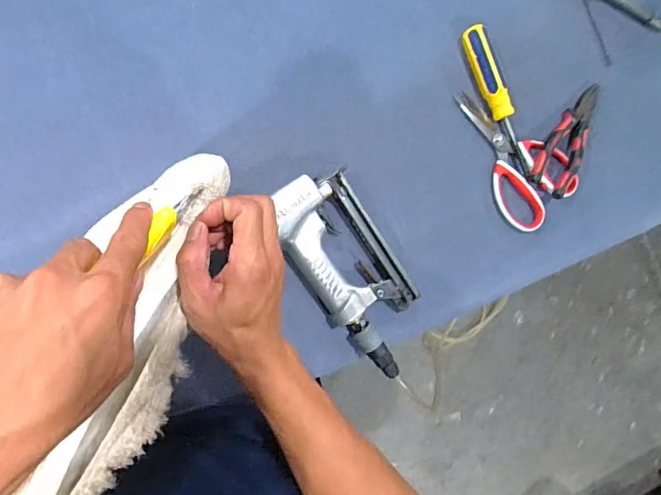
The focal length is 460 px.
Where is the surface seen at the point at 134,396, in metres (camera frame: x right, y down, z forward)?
(-0.137, 0.104, 0.320)

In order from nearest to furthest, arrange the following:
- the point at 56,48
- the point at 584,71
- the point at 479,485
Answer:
1. the point at 56,48
2. the point at 584,71
3. the point at 479,485

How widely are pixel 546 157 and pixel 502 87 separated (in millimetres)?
101

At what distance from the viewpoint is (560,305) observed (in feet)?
4.56

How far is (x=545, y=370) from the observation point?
1.40 m

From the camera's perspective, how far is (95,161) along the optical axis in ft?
1.66

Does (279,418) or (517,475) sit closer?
(279,418)

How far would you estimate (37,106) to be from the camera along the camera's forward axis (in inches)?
19.37

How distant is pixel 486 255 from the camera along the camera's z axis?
58.6 cm

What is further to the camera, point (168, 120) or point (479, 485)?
point (479, 485)

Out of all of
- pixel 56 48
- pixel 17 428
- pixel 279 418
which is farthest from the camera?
pixel 56 48

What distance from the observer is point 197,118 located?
51.9cm

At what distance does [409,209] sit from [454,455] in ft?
3.35

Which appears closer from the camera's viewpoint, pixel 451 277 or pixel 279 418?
pixel 279 418

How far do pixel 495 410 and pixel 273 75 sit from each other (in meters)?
1.21

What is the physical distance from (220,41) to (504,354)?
1209 millimetres

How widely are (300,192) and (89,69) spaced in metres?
0.26

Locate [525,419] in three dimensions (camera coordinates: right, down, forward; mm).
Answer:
(594, 526, 1396)

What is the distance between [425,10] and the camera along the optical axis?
0.55 m

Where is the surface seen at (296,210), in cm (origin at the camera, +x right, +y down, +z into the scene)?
(-3.7, -4.0, 49.9)

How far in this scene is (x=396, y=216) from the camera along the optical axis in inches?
22.32

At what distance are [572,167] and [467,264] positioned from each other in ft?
0.57

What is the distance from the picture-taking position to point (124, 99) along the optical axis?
50.3 centimetres
